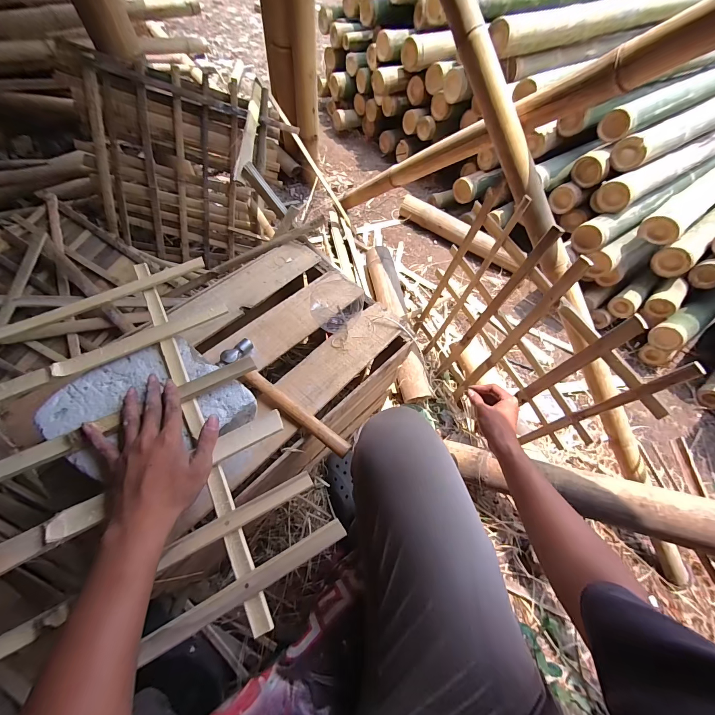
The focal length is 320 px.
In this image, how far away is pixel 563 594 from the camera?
0.389 meters

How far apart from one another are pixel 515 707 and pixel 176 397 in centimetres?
51.5

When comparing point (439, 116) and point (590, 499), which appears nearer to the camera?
point (590, 499)

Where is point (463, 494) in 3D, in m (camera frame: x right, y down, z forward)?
(0.126, 0.163, 0.376)

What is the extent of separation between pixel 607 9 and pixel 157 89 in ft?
5.094

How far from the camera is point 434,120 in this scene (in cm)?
126.5

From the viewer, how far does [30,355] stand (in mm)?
782

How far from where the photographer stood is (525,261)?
601 mm

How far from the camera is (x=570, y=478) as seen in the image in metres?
0.628

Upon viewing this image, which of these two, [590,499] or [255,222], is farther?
[255,222]

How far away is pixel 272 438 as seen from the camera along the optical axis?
0.494 m

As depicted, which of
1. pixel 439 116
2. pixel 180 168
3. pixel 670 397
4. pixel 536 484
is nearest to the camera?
pixel 536 484

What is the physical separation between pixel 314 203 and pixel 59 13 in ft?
3.255

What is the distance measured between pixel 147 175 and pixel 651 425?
5.582ft

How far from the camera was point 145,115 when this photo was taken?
82.9cm

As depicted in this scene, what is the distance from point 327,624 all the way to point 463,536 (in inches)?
11.05

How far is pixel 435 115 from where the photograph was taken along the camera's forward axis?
1.255 meters

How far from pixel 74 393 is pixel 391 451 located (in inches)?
16.27

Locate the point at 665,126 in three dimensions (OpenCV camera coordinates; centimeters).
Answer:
(93.9, -70.5, 96.4)

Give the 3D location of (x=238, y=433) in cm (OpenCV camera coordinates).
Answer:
(-14.9, 9.6, 39.6)

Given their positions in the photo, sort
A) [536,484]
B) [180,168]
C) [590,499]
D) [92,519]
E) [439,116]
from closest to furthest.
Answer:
[92,519] < [536,484] < [590,499] < [180,168] < [439,116]

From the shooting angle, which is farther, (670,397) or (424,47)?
(424,47)

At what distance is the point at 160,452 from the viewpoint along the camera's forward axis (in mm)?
349
